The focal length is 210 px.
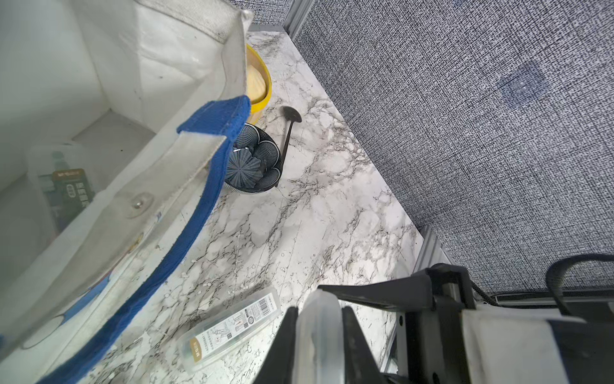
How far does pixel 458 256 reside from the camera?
0.697 meters

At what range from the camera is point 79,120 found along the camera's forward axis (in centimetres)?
25.2

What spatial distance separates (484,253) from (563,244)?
0.165 metres

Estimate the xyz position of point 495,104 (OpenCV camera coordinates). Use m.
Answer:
(0.406, -0.191, 0.479)

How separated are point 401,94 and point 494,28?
20.4 cm

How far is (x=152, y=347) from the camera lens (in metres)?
0.236

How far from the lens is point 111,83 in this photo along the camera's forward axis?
0.231 m

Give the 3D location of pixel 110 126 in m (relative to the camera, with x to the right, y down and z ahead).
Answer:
(-0.264, -0.084, 0.279)

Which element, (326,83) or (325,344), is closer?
(325,344)

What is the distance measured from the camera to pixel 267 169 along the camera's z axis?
0.369m

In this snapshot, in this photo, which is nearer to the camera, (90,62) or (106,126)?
(90,62)

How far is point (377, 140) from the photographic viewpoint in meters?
0.675

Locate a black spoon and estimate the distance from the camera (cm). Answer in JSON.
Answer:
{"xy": [292, 116], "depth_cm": 48.7}

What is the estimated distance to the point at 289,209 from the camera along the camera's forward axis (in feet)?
1.331

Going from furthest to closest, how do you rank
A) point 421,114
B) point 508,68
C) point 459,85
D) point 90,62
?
1. point 421,114
2. point 459,85
3. point 508,68
4. point 90,62

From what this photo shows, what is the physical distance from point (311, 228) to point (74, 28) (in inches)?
14.49

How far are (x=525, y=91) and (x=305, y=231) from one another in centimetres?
52.7

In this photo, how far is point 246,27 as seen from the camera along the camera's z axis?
16.1 centimetres
